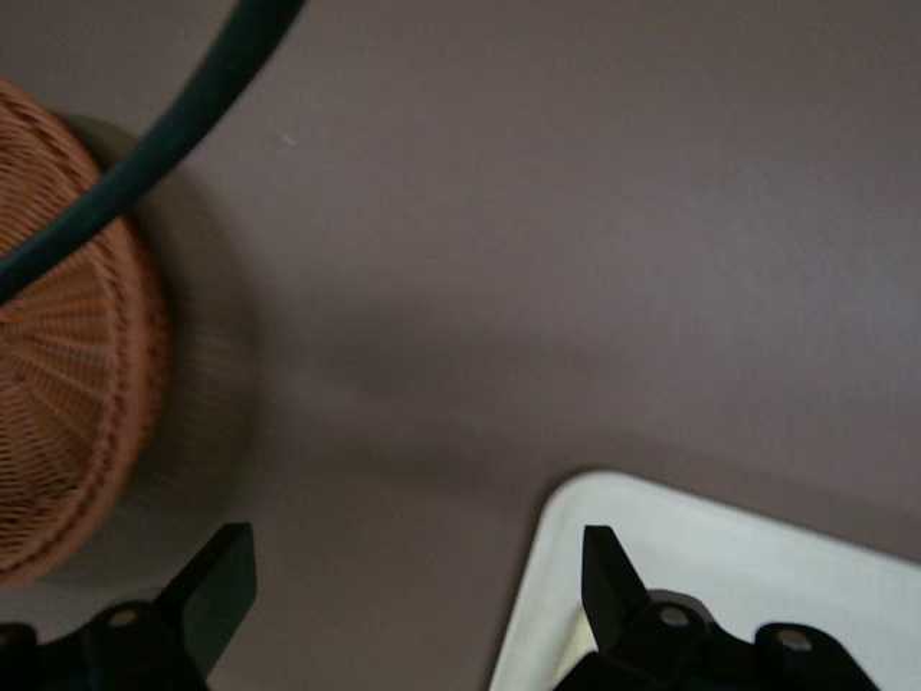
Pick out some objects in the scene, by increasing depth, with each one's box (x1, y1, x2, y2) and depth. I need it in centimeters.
white plastic tray: [491, 472, 921, 691], 27.7 cm
brown wicker basket: [0, 81, 168, 587], 32.5 cm

